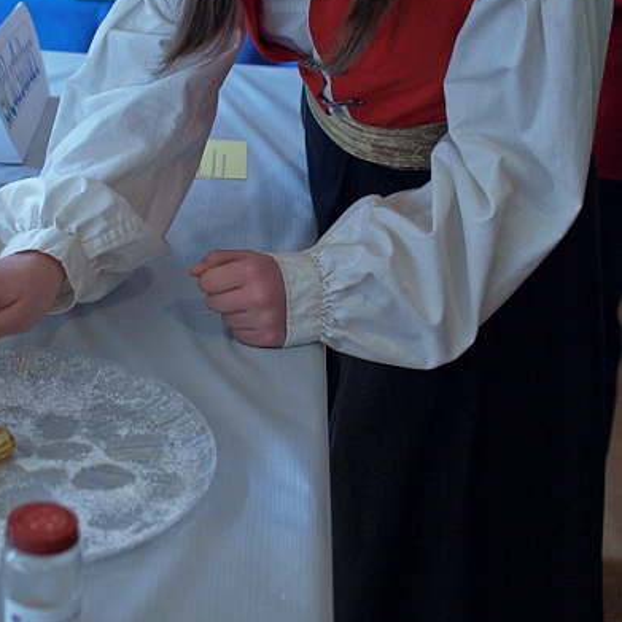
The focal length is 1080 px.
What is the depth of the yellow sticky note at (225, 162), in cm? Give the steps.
Edge pixels: (196, 172), (247, 172)
True size ≈ 5.9 cm
Size in pixels = 247 - 196 = 51 px
Distance from the camera = focal length * true size / size in pixels = 1080 * 5.9 / 51 = 124.9 cm
